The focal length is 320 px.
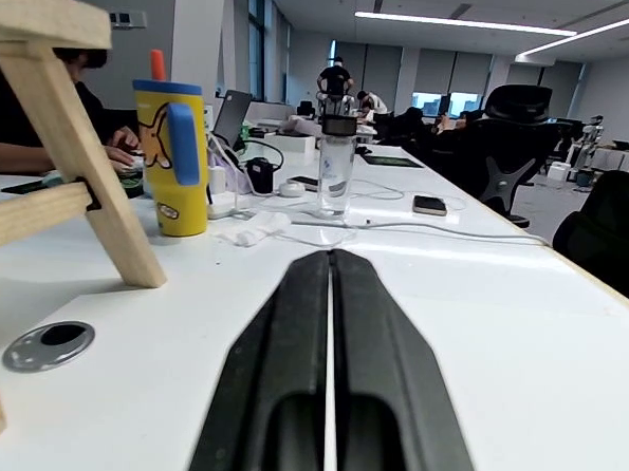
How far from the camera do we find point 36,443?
17.8cm

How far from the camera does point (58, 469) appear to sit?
0.165 meters

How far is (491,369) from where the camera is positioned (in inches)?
10.08

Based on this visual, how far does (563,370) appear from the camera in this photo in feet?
0.851

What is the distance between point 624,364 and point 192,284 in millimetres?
420

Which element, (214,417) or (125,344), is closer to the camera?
(214,417)

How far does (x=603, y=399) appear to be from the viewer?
231mm

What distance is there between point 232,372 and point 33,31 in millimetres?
238

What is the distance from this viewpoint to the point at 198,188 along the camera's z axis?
1.574 feet

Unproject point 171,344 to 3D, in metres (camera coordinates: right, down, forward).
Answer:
(-0.117, 0.090, 0.263)

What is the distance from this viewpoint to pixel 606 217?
1.144m

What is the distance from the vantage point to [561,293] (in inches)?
15.28

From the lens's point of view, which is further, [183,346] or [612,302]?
[612,302]

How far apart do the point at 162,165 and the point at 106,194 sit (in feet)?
0.610

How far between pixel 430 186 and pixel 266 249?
27.35 inches

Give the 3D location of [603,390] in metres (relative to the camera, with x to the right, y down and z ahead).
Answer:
(0.227, 0.122, 0.240)

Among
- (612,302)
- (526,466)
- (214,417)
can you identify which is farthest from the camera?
(612,302)

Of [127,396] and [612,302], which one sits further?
[612,302]

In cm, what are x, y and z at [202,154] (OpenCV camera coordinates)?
(-16.1, -11.5, 47.0)

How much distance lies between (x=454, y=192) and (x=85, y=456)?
0.945 metres

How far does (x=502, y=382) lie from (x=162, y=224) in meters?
0.466

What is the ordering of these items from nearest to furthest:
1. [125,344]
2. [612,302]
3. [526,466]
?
[526,466] < [125,344] < [612,302]

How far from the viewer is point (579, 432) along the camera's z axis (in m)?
0.204
